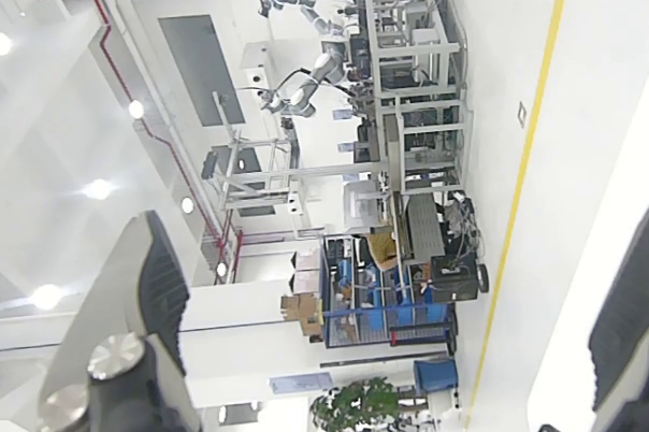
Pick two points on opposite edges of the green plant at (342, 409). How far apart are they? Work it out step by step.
Real size ≈ 105.6 cm
Edges: (313, 419), (397, 391)
Apparent size = √((397 - 313)² + (419 - 391)²) = 89 px
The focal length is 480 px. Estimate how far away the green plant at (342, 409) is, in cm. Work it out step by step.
Depth = focal length × real size / apparent size = 480 × 105.6 / 89 = 569.5 cm
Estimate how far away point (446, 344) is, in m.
5.518
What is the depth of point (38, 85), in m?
4.402
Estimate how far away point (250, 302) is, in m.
5.834
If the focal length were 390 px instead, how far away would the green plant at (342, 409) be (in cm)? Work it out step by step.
Depth = focal length × real size / apparent size = 390 × 105.6 / 89 = 462.7 cm
